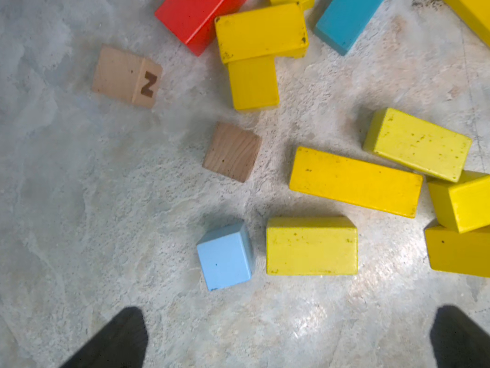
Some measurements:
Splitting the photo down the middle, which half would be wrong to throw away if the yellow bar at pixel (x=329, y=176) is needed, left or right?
right
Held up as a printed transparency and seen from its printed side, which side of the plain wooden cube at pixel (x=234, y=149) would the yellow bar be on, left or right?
right
